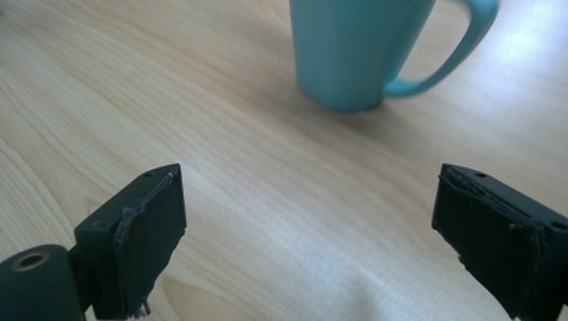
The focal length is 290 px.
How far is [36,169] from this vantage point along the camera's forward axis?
0.19 meters

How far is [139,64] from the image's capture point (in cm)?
24.5

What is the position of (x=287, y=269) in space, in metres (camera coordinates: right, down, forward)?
(0.002, 0.056, 0.147)

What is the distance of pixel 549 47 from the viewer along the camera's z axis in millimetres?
246

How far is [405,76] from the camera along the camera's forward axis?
229 millimetres

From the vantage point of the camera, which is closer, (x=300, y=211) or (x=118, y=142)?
(x=300, y=211)

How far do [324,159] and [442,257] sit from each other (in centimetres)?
8.3

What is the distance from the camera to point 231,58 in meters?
0.25

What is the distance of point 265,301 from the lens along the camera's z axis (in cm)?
13.9

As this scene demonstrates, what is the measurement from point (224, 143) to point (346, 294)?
0.12 m

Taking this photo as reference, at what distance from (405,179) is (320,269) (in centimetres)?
7.5

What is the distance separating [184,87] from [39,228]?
0.13 meters

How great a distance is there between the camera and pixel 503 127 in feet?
0.65

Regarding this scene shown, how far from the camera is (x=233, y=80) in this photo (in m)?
0.23

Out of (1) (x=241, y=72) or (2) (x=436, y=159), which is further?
(1) (x=241, y=72)

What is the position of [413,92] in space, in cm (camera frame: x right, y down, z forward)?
(8.8, -4.5, 19.6)

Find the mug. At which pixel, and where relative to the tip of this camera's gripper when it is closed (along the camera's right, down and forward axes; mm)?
(362, 46), offset (37, -73, 56)

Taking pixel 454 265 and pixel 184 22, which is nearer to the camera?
pixel 454 265
